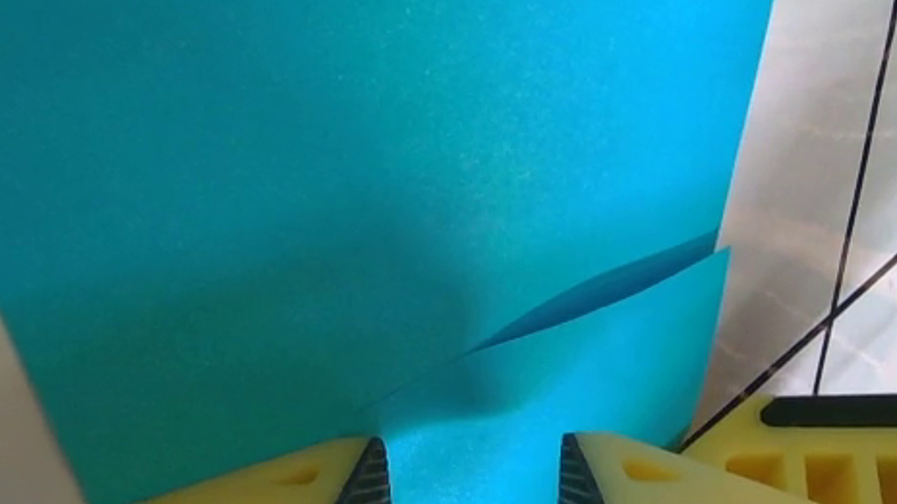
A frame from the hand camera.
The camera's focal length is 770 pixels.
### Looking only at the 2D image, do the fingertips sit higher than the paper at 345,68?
no

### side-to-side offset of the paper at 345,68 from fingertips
1.2 centimeters to the left

